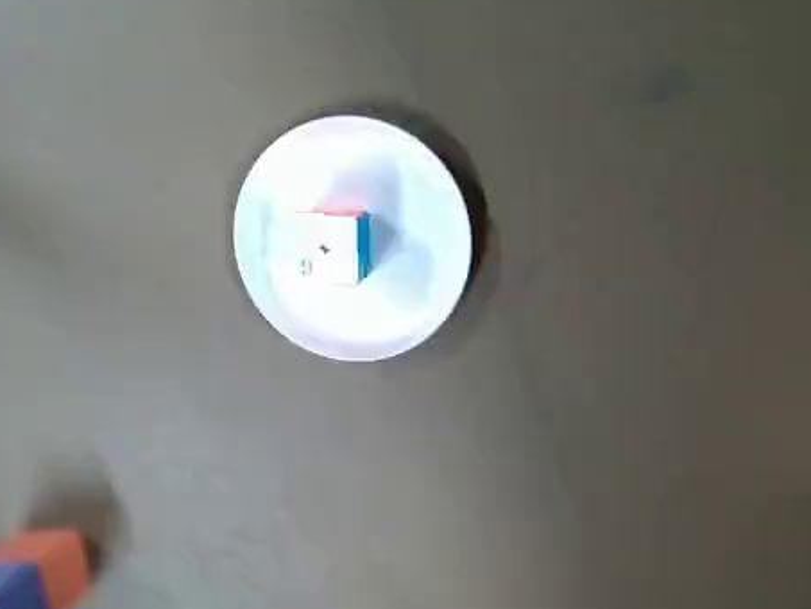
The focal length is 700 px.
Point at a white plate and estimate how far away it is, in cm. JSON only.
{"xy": [337, 163], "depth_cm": 51.6}
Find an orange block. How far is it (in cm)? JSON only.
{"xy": [59, 554], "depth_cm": 61.0}
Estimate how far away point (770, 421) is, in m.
0.57
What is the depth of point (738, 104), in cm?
49.9
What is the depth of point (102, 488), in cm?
62.2
